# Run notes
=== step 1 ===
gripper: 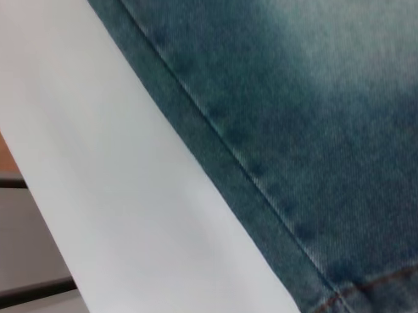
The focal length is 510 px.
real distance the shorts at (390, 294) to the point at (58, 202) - 18 cm
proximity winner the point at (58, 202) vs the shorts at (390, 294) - the shorts at (390, 294)
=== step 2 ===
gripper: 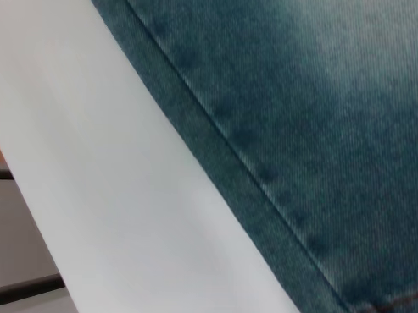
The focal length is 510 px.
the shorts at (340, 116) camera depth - 21 cm
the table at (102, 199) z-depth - 25 cm
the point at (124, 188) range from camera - 25 cm
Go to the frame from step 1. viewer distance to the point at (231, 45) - 25 cm
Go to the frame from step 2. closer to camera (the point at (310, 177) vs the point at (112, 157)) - the point at (310, 177)
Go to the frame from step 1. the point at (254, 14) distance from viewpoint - 25 cm
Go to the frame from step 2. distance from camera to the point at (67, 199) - 26 cm
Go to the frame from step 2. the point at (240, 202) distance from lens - 22 cm
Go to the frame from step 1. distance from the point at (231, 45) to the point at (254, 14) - 2 cm
